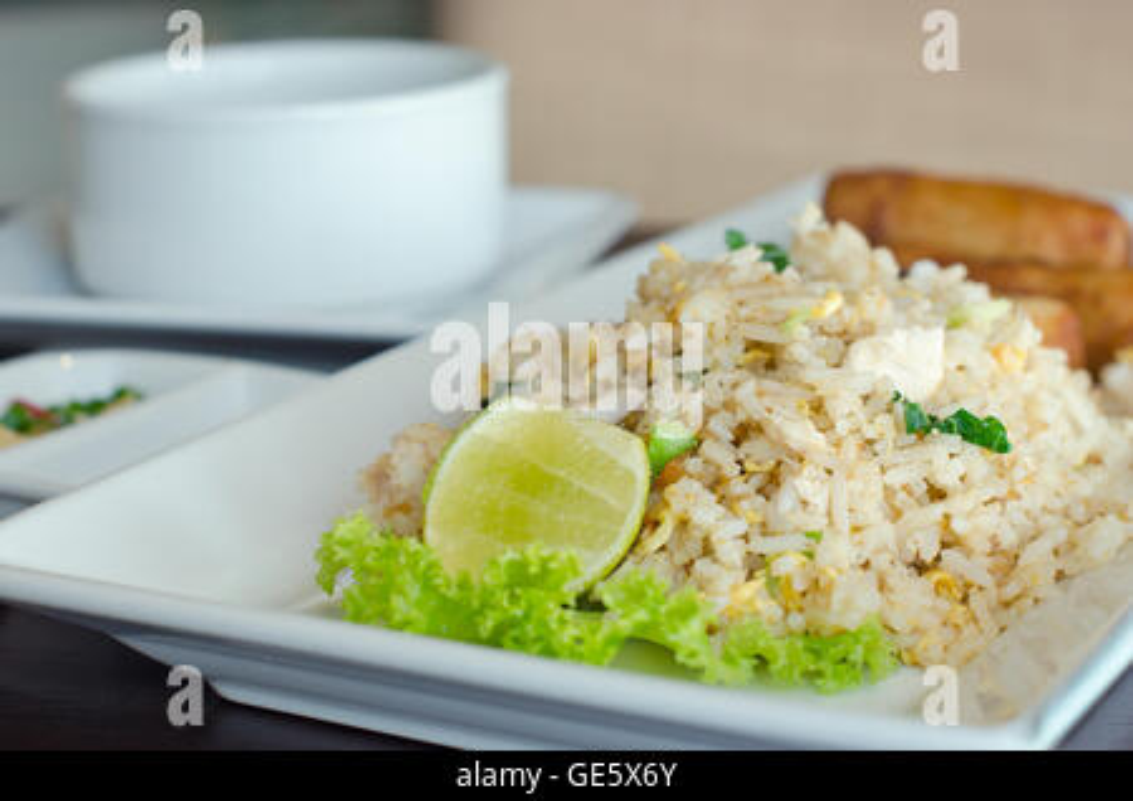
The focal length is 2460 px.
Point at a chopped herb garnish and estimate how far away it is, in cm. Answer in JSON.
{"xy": [958, 426], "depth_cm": 49.9}
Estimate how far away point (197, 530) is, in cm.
50.0
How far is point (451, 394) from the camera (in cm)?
54.2
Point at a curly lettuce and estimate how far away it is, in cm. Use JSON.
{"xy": [575, 620], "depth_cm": 45.1}
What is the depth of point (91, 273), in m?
0.737
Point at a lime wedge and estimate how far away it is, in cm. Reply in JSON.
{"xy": [537, 489], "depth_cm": 47.8}
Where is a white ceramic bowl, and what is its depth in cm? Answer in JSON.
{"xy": [290, 172], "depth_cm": 70.5}
